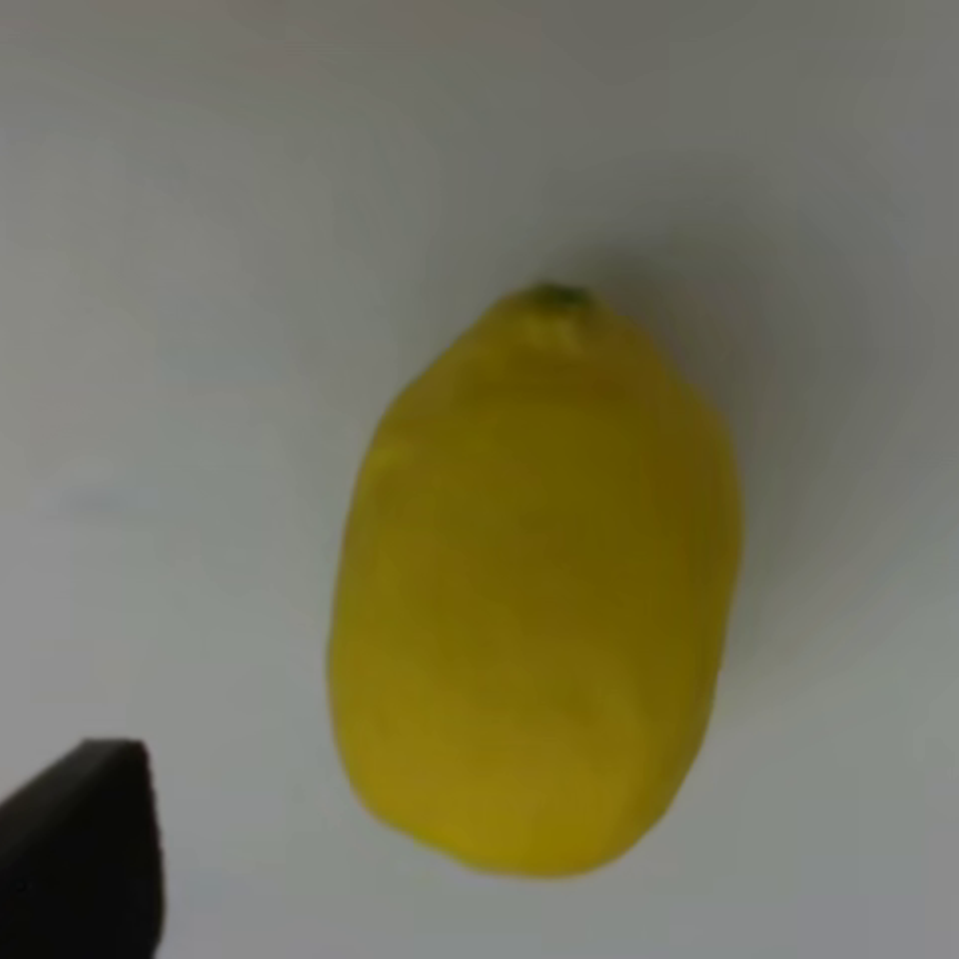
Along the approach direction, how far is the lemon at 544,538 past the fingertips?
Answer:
About 0.051 meters
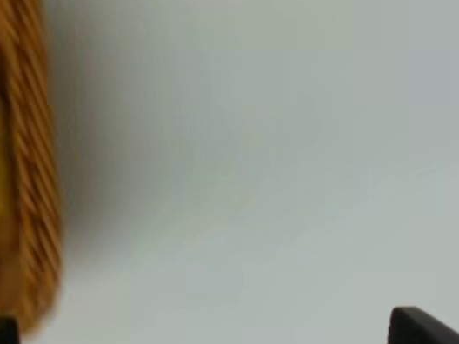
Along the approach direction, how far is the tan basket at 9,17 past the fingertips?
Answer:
About 0.147 meters
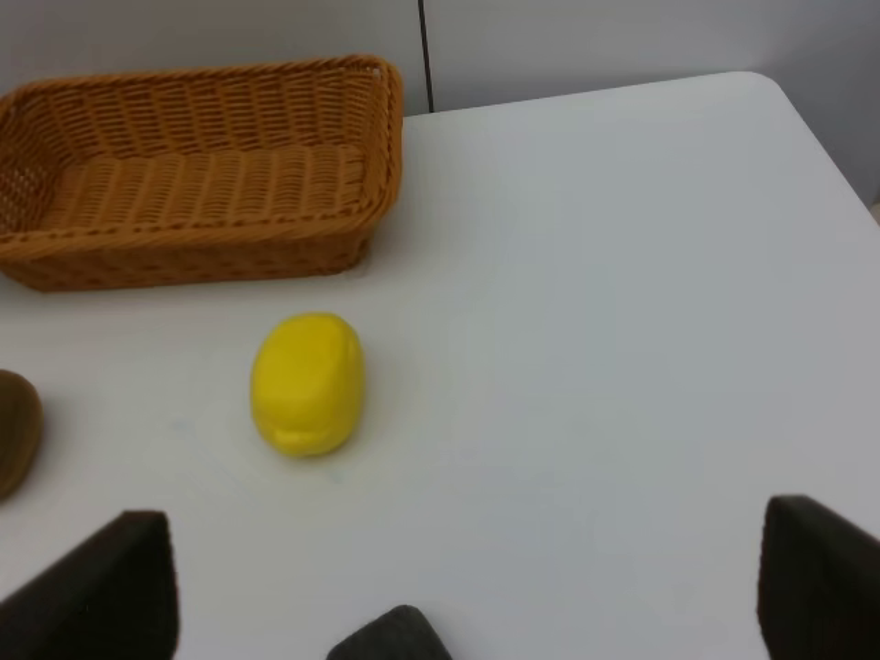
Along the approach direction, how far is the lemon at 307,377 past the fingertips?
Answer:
About 0.283 meters
